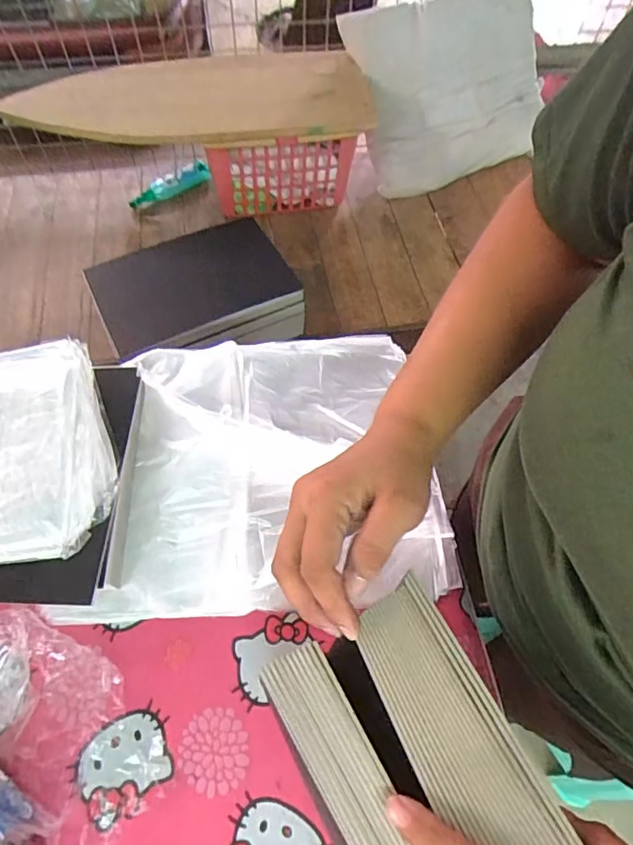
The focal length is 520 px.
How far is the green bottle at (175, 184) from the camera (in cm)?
131.6
